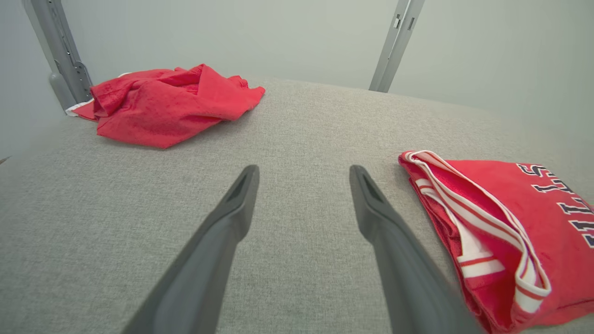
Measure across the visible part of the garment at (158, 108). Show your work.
Real size ~ 23.3 cm
Endpoints: (87, 119), (263, 94)
Size in the image = sqrt((263 - 87)**2 + (119 - 94)**2) = 178 px
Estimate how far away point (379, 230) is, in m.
0.08
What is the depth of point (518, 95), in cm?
81.4
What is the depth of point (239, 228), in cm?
7.9
